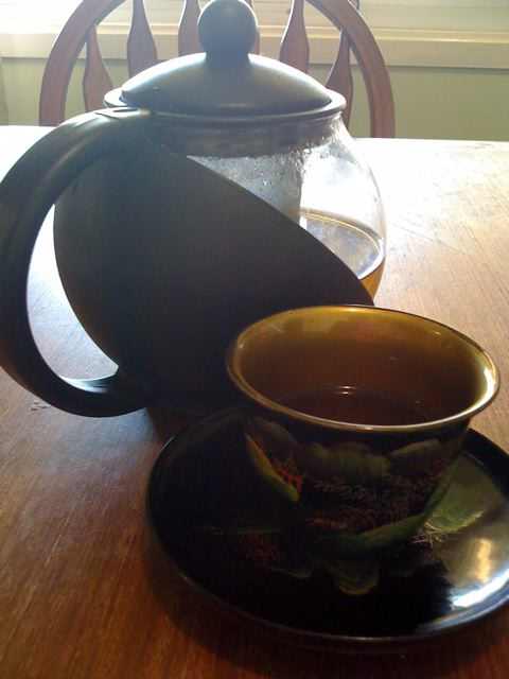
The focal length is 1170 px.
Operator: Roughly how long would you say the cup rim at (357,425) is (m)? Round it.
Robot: about 0.09 metres
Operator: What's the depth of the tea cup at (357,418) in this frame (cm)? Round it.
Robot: about 43 centimetres
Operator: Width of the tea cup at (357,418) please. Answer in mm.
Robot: about 87 millimetres
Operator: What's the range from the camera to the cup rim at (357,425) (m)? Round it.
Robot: about 0.38 metres
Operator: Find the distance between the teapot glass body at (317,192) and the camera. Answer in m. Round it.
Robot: about 0.54 metres
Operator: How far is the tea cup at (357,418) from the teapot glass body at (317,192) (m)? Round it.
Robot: about 0.15 metres
